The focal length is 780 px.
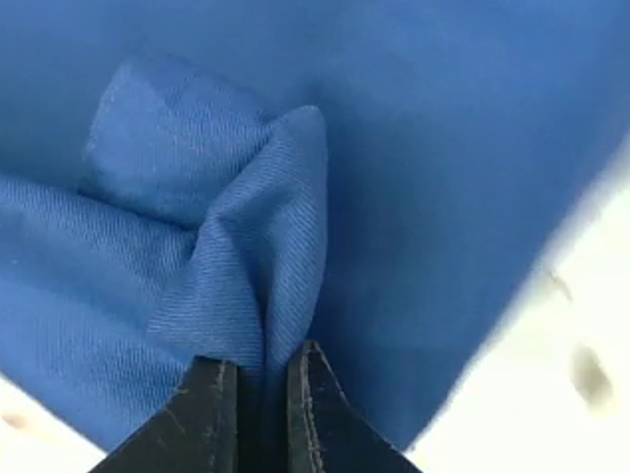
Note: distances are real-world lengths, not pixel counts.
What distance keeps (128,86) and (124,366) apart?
0.06 metres

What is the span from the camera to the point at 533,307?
0.29 meters

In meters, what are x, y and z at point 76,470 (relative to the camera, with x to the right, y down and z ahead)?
(-0.109, 0.106, 0.346)

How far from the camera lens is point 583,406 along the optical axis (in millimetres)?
292

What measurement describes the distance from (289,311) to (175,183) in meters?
0.04

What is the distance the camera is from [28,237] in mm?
177

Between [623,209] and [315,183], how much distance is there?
0.515ft

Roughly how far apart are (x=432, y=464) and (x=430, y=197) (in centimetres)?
15.8

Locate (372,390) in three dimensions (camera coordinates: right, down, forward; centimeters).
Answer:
(1.2, 3.3, 16.9)

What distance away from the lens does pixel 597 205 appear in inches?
10.98

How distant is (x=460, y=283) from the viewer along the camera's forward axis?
181mm

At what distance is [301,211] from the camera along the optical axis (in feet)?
0.52

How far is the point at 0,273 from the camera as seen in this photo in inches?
7.17

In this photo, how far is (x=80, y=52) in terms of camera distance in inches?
11.08

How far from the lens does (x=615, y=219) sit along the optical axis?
27.8cm

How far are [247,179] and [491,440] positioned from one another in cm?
18.5

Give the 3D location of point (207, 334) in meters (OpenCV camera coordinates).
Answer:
(-0.020, 0.018, 0.141)

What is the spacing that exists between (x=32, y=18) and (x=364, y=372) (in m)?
0.20
